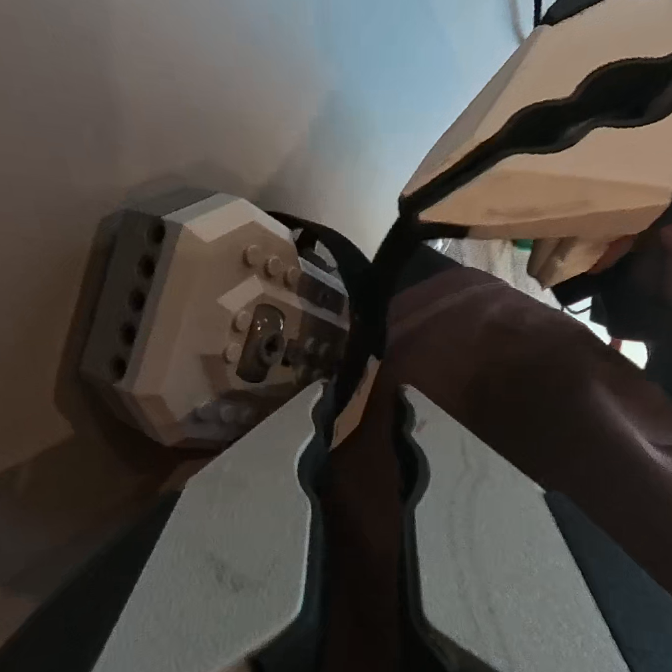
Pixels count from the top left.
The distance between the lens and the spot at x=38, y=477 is 14.2 centimeters.
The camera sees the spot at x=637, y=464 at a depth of 19.1 centimeters.
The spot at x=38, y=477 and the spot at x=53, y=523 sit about 1.6 centimeters from each other.
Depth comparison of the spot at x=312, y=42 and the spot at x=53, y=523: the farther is the spot at x=312, y=42.
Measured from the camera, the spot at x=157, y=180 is 15.6 centimeters away.
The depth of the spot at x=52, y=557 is 14.9 centimeters.
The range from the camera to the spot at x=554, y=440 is 21.1 centimeters.
